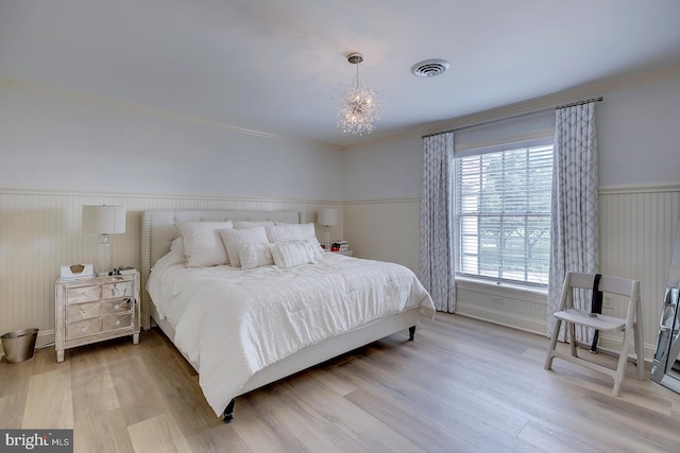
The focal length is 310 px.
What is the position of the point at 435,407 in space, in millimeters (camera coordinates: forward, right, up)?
(2043, 631, -1205)

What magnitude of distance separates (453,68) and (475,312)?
2.81 meters

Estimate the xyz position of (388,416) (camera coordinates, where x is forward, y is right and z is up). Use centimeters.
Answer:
(195, 31, -121)

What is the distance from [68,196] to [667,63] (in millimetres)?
5388

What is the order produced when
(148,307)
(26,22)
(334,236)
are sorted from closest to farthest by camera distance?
1. (26,22)
2. (148,307)
3. (334,236)

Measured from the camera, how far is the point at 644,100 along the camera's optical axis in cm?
270

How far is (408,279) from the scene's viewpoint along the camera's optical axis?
3.00 meters

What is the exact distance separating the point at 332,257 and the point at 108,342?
2.41m

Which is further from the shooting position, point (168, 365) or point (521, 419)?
point (168, 365)

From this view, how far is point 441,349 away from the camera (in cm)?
294

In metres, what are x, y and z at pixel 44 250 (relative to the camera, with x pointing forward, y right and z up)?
(2.92, -2.80, -0.23)

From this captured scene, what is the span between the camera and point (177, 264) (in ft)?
10.2

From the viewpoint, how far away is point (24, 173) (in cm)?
282

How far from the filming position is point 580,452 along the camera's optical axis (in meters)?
1.66

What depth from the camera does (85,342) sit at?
2.73 meters

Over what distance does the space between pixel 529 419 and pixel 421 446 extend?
78cm

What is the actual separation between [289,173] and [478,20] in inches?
130

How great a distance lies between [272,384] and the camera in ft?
7.66

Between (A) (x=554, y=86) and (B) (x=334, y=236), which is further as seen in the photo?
(B) (x=334, y=236)

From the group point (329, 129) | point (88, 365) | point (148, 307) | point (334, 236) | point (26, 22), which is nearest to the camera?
point (26, 22)

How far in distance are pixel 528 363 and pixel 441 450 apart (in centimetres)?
148

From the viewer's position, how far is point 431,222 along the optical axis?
13.5ft
